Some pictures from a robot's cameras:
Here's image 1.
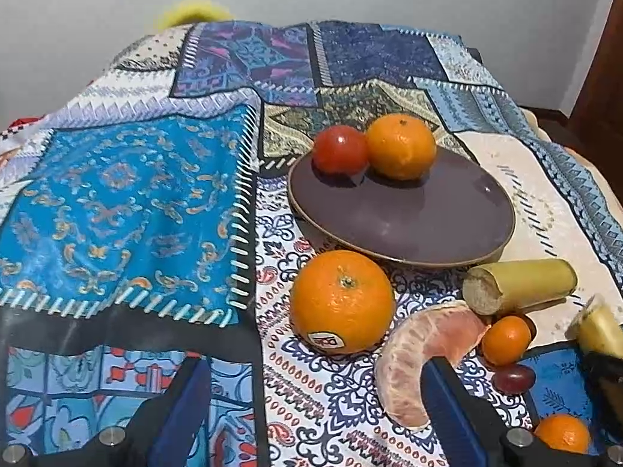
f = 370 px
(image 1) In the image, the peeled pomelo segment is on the right.
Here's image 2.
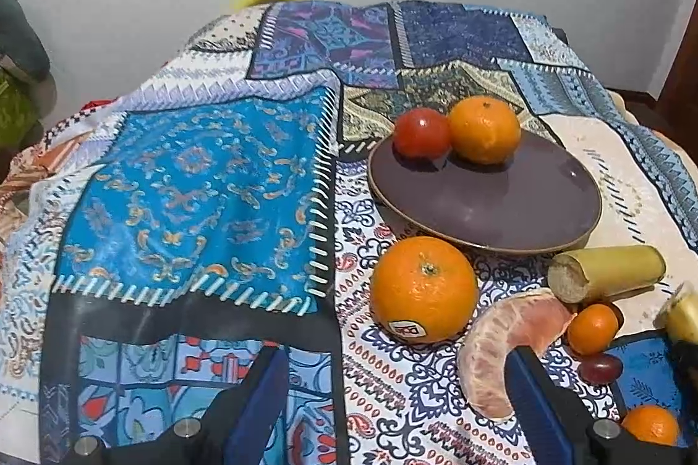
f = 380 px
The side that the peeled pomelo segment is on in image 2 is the right.
